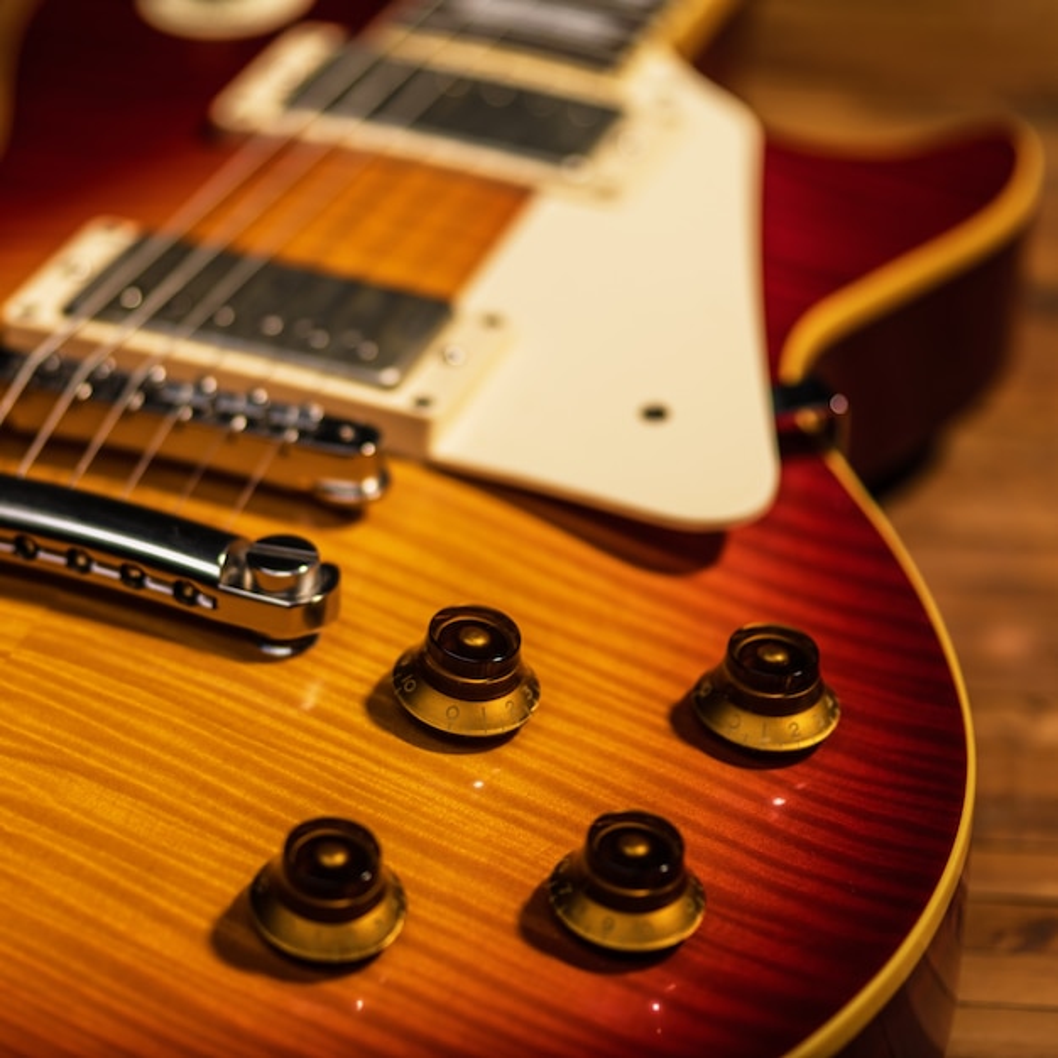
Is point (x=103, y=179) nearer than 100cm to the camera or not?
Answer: Yes.
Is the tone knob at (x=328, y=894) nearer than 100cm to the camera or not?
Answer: Yes.
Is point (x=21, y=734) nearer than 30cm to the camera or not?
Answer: No.
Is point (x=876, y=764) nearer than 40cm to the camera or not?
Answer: No.
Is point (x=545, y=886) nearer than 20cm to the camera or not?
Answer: No.
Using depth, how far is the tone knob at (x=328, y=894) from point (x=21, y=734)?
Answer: The distance from the tone knob at (x=328, y=894) to point (x=21, y=734) is 7.0cm.
